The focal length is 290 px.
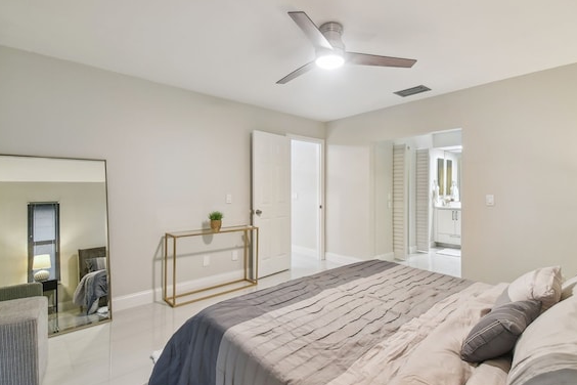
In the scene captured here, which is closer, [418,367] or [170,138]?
[418,367]

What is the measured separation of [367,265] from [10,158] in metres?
3.23

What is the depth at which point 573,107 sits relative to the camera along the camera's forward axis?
2697mm

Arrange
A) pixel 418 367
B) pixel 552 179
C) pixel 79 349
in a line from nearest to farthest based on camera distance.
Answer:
pixel 418 367 → pixel 79 349 → pixel 552 179

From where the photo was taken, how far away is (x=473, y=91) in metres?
3.33

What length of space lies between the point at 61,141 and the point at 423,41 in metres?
3.37

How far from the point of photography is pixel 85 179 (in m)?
2.84

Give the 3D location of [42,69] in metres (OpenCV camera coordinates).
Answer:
(-2.24, -1.12, 2.67)

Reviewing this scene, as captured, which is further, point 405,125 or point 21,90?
point 405,125

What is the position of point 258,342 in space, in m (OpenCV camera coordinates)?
(-0.13, 0.67, 1.29)

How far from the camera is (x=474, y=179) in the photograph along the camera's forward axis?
3.33 metres

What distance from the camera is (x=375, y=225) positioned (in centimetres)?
463

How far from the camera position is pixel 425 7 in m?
1.90

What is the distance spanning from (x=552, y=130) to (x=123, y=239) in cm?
457

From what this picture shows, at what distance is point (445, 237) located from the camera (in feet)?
19.8

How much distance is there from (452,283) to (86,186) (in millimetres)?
3348

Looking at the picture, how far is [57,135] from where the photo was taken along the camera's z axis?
2739 mm

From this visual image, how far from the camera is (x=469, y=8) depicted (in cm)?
190

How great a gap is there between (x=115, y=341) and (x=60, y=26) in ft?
8.30

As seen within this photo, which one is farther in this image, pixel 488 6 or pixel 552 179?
pixel 552 179

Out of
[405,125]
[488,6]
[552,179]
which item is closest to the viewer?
[488,6]

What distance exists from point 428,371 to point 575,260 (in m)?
2.85

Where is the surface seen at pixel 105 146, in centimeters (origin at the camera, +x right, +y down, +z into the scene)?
(-187, -47, 299)
